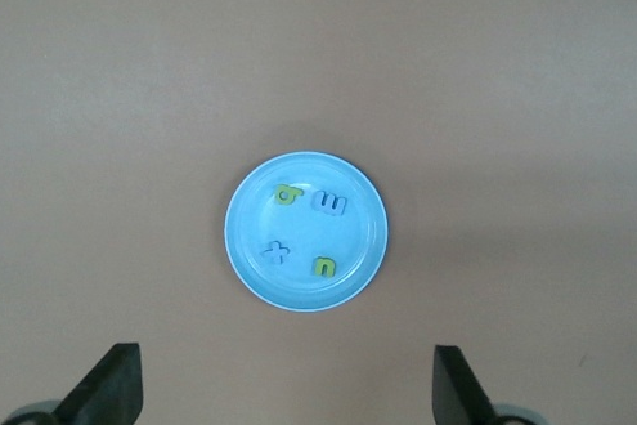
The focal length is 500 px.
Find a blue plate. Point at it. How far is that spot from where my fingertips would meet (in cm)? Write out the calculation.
Where the fingertips would meet: pixel (286, 374), depth: about 16.4 cm
Blue plate: pixel (306, 224), depth: about 62.9 cm
Ahead = object depth - fingertip depth = 62.9 - 16.4 = 46.5 cm
Right of the fingertips: about -0.4 cm
Down from the fingertips: about -1.3 cm
Straight-line distance = sqrt(ahead^2 + right^2 + down^2) = sqrt(46.5^2 + (-0.4)^2 + (-1.3)^2) = 46.5 cm
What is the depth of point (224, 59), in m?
0.609
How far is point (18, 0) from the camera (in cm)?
59.4
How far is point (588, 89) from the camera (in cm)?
62.7
